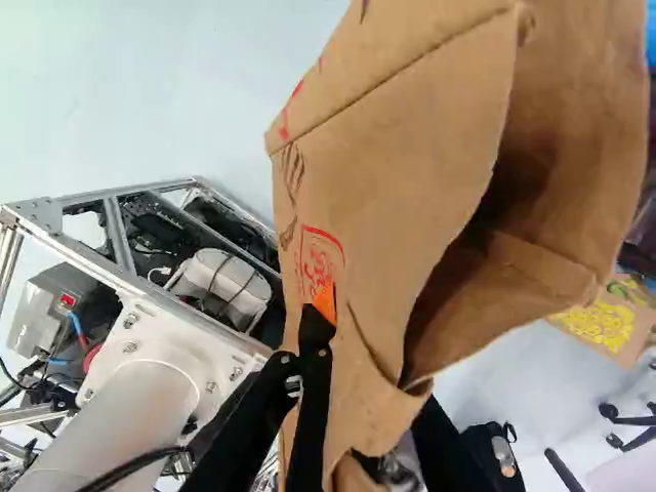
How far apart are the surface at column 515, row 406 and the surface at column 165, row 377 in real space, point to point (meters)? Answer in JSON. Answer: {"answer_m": 1.574}
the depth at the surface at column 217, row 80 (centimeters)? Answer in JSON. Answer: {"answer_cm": 69.2}
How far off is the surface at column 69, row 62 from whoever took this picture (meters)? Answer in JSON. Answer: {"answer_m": 0.650}
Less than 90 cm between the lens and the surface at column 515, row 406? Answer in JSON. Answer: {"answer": false}
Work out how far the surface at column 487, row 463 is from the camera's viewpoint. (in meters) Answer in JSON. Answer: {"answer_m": 1.117}
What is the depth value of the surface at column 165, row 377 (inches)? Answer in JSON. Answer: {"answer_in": 12.9}
